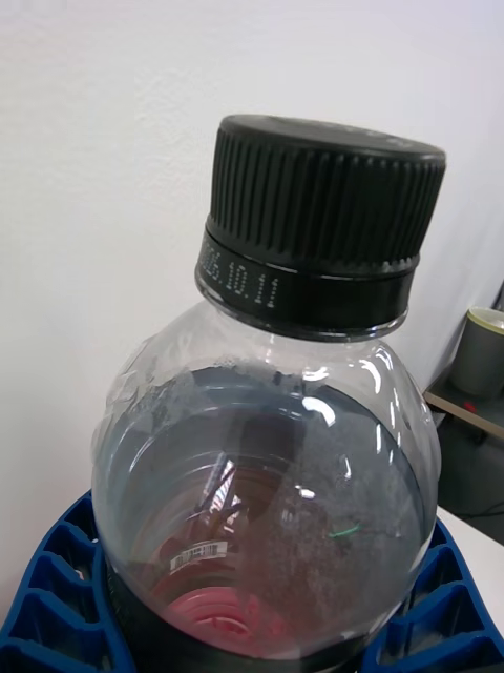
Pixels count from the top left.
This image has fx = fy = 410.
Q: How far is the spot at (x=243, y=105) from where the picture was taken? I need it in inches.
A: It's roughly 9.2 inches from the lens.
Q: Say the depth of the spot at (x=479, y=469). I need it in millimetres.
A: 2146 millimetres from the camera.
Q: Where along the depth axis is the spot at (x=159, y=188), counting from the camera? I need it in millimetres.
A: Around 212 millimetres.
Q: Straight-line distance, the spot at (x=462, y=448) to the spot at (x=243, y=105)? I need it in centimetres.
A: About 249.5 centimetres.
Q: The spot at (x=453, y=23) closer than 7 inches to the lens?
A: no
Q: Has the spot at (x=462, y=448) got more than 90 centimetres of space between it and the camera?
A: yes
